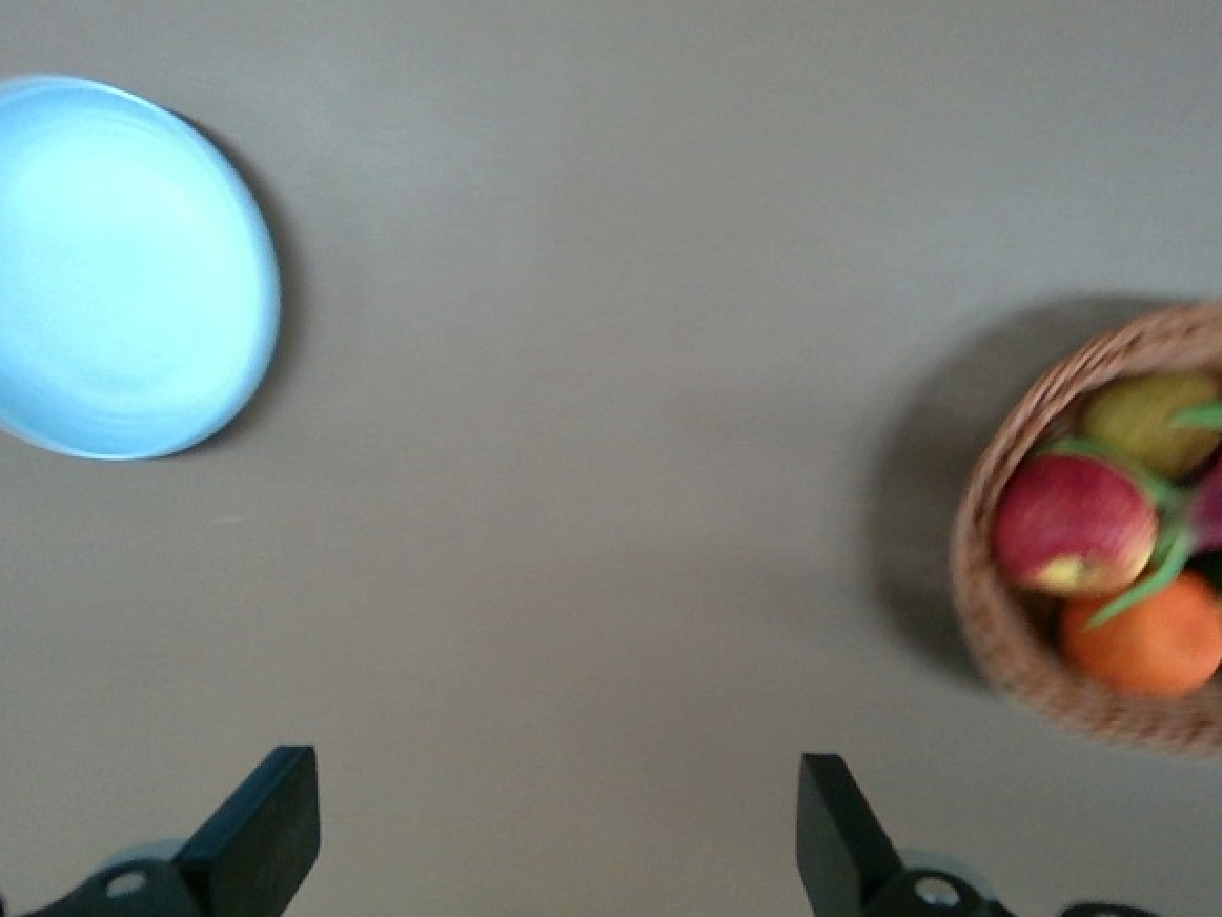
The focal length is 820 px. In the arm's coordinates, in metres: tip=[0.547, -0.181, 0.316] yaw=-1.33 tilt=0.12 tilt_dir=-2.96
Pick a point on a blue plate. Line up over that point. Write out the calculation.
Blue plate: pixel (106, 293)
Going straight down, the gripper lands at: (596, 478)
Error right in the image ≈ -0.276 m
Error up in the image ≈ 0.112 m
Image right, in the arm's axes = (cos(yaw), sin(yaw)) = (cos(-1.33), sin(-1.33)) = (0.238, -0.971)
Image up, in the arm's axes = (-sin(yaw), cos(yaw)) = (0.971, 0.238)
Move = error right × image right + error up × image up = -0.276 × (0.238, -0.971) + 0.112 × (0.971, 0.238) = (0.043, 0.295) m
Goal = tip + move = (0.547, -0.181) + (0.043, 0.295) = (0.590, 0.114) m
Length of the move = √(0.043² + 0.295²) = 0.298 m
Lined up to begin with (within 0.02 m)? 0.298 ≥ 0.02, so no
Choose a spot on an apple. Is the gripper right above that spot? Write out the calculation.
Apple: pixel (1073, 528)
Going straight down, the gripper lands at: (596, 478)
Error right in the image ≈ 0.232 m
Error up in the image ≈ -0.008 m
Image right, in the arm's axes = (cos(yaw), sin(yaw)) = (cos(-1.33), sin(-1.33)) = (0.238, -0.971)
Image up, in the arm's axes = (-sin(yaw), cos(yaw)) = (0.971, 0.238)
Move = error right × image right + error up × image up = 0.232 × (0.238, -0.971) + (-0.008) × (0.971, 0.238) = (0.047, -0.227) m
Goal = tip + move = (0.547, -0.181) + (0.047, -0.227) = (0.594, -0.408) m
Length of the move = √(0.047² + (-0.227)²) = 0.232 m
Lined up (within 0.02 m)? 0.232 ≥ 0.02, so no
